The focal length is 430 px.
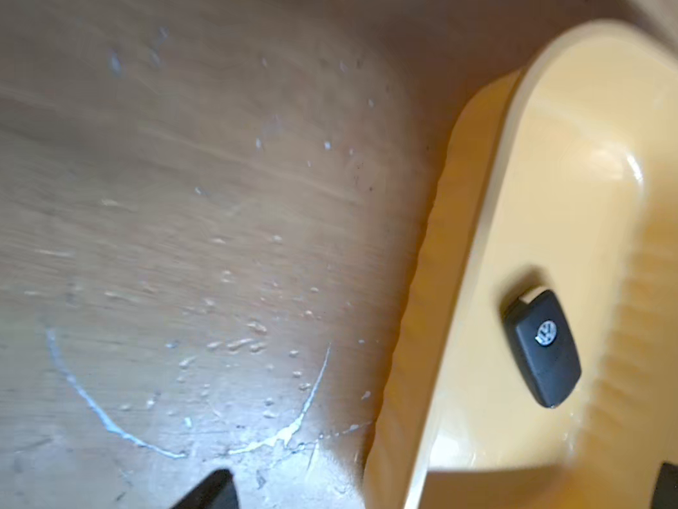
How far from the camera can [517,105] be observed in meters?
0.14

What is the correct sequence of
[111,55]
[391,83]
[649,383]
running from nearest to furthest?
1. [111,55]
2. [391,83]
3. [649,383]

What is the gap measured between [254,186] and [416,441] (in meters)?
0.11

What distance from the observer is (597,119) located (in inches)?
7.87

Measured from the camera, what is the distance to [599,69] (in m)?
0.16

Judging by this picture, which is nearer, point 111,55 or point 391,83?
point 111,55

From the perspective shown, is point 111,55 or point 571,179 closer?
point 111,55

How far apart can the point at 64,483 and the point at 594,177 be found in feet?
0.88

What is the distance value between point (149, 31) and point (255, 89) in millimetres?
36

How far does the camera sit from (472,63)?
0.19 meters

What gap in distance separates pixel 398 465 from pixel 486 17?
0.19m

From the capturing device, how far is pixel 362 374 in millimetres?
209

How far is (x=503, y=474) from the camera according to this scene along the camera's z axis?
24.2 centimetres

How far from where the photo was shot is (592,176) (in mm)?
217

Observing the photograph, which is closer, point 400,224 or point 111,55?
point 111,55

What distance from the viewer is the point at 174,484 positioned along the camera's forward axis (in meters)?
0.20

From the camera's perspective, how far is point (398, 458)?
16.7 centimetres

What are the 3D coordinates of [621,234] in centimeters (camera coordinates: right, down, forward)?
(17.0, -1.1, 23.0)

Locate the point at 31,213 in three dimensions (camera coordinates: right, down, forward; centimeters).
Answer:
(-9.6, -1.3, 17.0)

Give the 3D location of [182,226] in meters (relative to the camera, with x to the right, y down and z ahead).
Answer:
(-0.055, -0.010, 0.180)

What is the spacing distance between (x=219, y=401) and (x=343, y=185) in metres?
0.10

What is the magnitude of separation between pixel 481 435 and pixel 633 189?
0.528 ft

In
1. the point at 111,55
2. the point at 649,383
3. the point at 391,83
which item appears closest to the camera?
the point at 111,55
